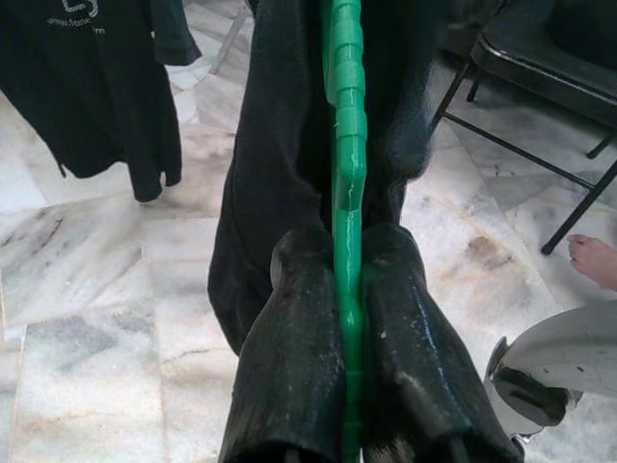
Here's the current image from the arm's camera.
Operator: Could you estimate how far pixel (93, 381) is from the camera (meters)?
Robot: 0.744 meters
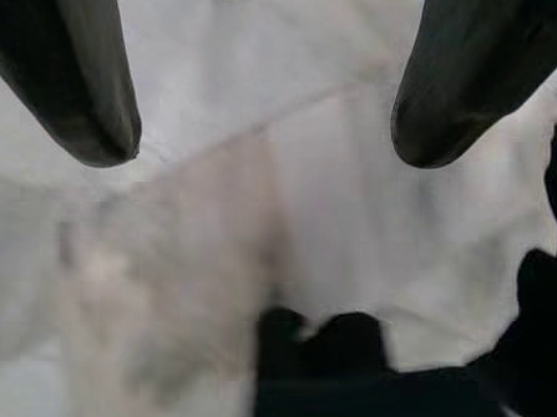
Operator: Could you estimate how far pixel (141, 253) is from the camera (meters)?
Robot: 0.619 meters
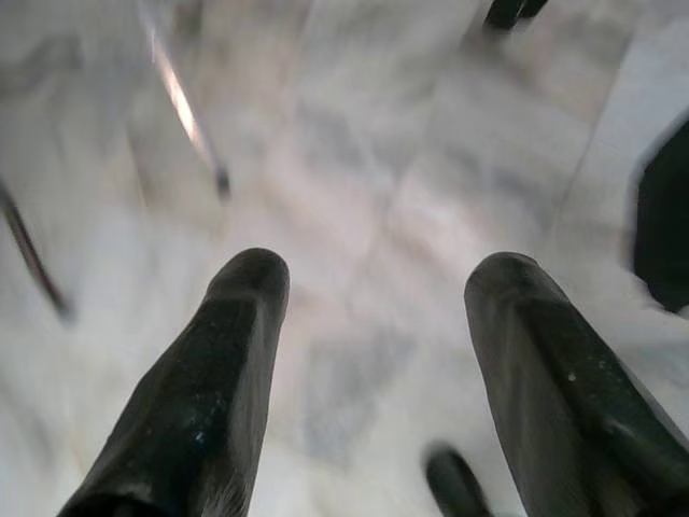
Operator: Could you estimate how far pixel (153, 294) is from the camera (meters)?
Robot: 0.761 meters
